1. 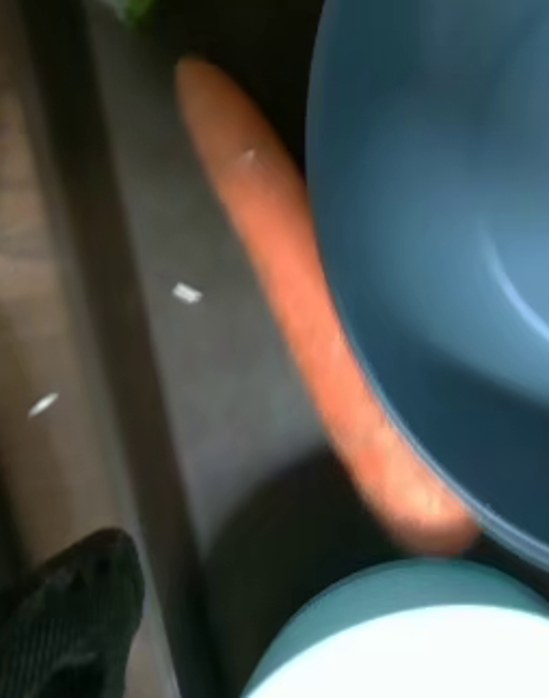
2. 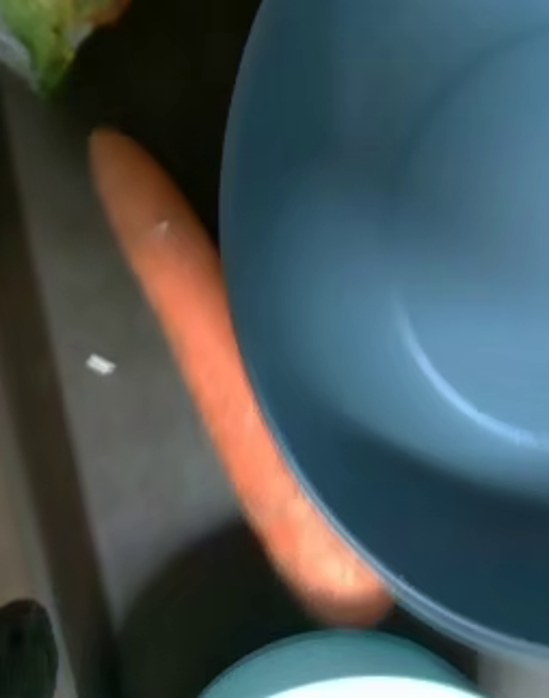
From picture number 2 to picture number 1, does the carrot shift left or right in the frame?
right
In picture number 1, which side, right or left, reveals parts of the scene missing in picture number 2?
left
